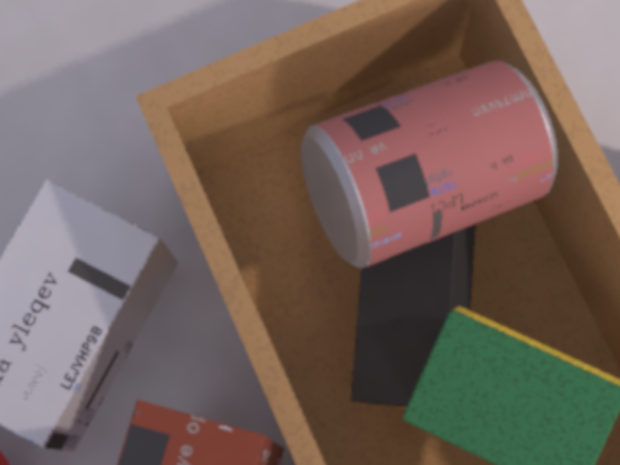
The z-distance from the camera to the can at (428, 161) is 0.542 m.
The range from the camera to the sponge at (516, 404) is 0.553 m.
Given pixel (514, 221) and pixel (401, 218), the farther one from the lens is pixel (514, 221).
Straight-line distance, the sponge at (516, 404) to the can at (428, 161): 0.124 m.
As far as I can tell, the box at (55, 319) is 0.609 m from the camera.
The distance from the camera to pixel (345, 71) comes out to 0.647 m.
Weighing pixel (7, 236) against pixel (257, 60) for camera distance, the nearer is pixel (257, 60).
The camera depth at pixel (587, 200) is 0.587 m.
